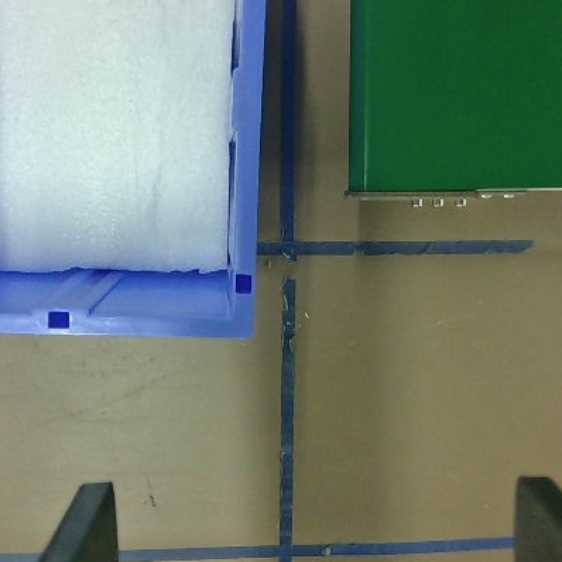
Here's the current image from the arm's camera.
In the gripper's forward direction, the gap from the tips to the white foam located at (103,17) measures 11.2 in.
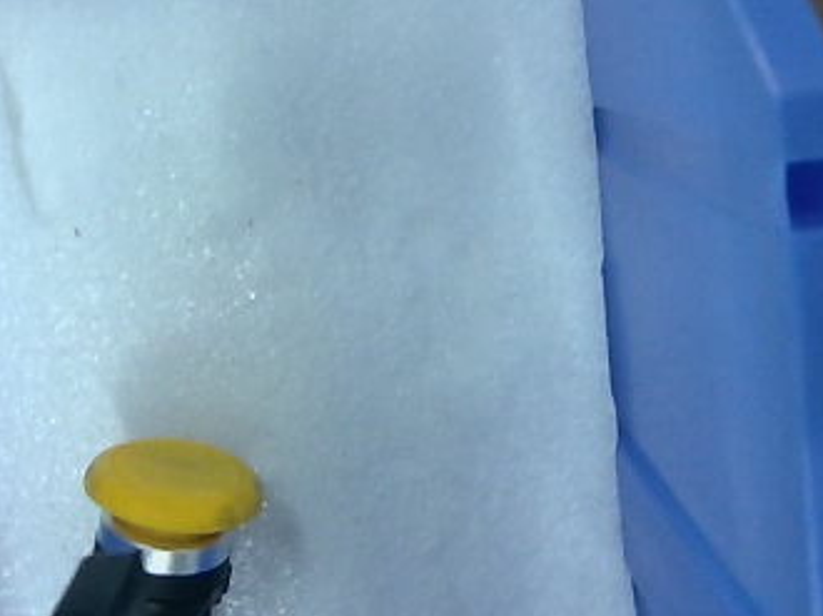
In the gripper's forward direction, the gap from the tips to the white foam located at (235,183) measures 4.4 in.
